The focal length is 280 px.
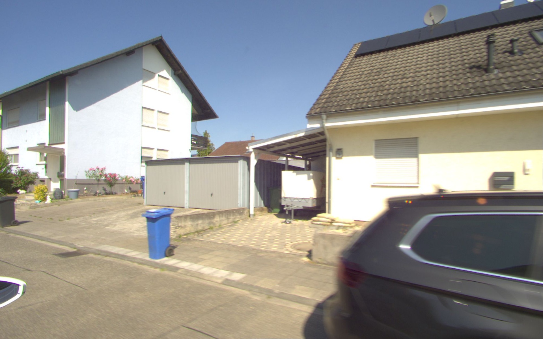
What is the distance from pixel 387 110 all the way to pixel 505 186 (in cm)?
310

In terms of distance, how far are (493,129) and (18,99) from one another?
1114 inches

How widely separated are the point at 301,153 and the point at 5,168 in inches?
711

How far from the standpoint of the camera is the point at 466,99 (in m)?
6.23

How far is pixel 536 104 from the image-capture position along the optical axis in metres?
5.77

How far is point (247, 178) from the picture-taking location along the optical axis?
35.1 feet

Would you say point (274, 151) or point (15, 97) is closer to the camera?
point (274, 151)

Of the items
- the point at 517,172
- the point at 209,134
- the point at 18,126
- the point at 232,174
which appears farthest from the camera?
the point at 209,134

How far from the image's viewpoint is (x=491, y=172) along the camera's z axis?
6.55 m

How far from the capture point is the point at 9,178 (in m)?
17.6

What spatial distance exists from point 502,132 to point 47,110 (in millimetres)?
23814

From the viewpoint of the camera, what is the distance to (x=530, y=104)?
5802 millimetres

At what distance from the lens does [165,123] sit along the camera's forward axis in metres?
21.8

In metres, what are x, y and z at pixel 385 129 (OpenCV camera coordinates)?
(3.19, -1.22, 7.77)

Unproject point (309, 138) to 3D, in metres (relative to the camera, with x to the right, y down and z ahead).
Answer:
(1.40, -1.28, 10.30)

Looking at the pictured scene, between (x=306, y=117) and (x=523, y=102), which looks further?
(x=306, y=117)

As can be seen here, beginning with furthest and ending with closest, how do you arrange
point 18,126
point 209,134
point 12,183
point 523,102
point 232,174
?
point 209,134, point 18,126, point 12,183, point 232,174, point 523,102

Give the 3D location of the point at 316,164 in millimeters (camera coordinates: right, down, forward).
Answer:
(2414, -547, 15117)

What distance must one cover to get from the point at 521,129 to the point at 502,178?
1.14 metres

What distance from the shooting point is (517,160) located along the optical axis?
629 cm

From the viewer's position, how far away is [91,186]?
55.7ft

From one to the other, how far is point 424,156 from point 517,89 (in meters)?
2.25

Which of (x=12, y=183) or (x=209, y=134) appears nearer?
(x=12, y=183)
